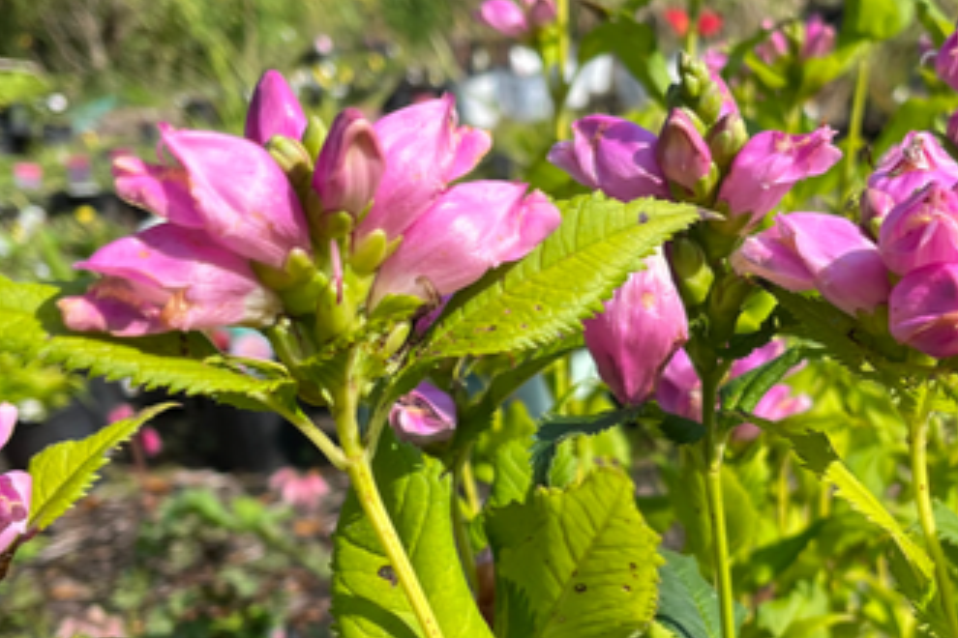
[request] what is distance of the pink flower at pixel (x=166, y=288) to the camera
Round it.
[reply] About 30 centimetres.
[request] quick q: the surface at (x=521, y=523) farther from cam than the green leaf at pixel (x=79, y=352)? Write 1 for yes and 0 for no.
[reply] 1
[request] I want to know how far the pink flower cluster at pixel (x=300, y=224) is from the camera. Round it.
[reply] About 30 centimetres.
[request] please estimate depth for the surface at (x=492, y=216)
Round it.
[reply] About 32 centimetres.
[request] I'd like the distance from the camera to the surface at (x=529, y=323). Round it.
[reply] About 31 centimetres.
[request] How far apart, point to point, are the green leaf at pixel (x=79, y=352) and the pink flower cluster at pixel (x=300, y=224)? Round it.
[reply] About 4 centimetres.
